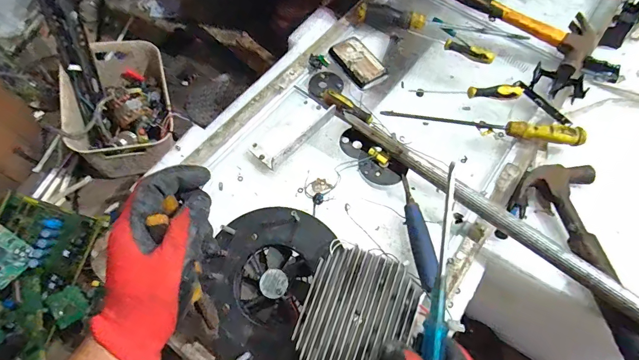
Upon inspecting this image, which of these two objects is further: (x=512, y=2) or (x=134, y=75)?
(x=134, y=75)

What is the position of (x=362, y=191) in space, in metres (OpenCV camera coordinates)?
(0.060, 0.016, 0.503)

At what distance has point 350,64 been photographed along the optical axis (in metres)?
0.584

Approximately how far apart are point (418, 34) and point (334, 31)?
150 millimetres

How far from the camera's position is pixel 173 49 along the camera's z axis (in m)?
1.066

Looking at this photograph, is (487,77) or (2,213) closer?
(487,77)

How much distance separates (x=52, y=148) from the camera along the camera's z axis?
83.6cm

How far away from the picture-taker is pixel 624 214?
0.497 m

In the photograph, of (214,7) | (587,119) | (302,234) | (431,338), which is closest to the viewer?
(431,338)

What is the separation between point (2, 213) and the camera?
70.5 cm

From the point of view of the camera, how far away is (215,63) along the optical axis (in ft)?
3.520

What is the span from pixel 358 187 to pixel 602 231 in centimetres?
33.7

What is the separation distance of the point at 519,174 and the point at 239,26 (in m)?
0.896

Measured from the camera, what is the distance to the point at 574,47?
611 millimetres

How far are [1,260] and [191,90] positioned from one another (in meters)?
0.528

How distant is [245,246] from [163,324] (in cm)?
15.5

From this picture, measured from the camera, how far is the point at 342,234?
480 mm

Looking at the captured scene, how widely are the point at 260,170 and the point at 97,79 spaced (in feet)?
1.835

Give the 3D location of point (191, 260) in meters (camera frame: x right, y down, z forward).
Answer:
(-0.098, 0.062, 0.276)

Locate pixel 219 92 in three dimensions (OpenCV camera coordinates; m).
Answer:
(-0.250, -0.218, 0.903)

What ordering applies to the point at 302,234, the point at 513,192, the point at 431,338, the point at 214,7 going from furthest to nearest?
the point at 214,7, the point at 513,192, the point at 302,234, the point at 431,338

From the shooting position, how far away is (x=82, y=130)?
0.724 metres
